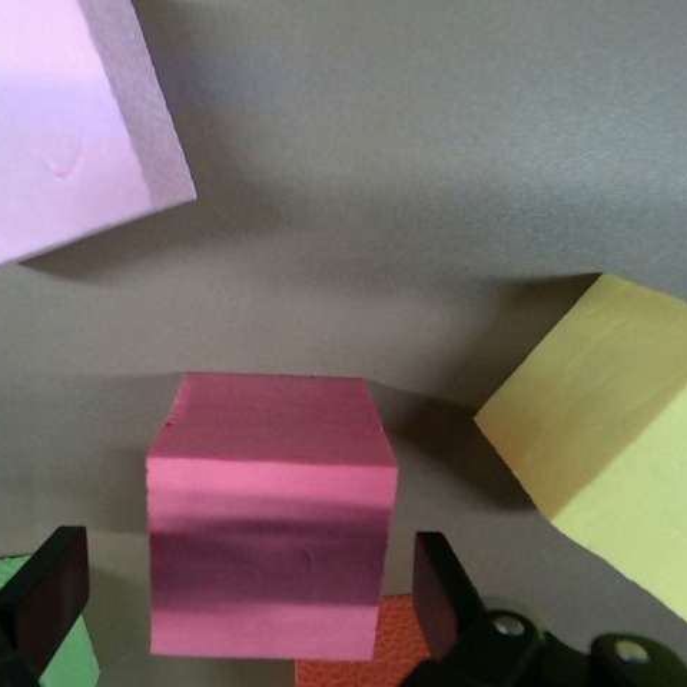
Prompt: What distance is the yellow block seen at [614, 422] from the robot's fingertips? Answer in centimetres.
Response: 10.6

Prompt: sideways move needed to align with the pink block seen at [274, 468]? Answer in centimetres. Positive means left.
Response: -0.7

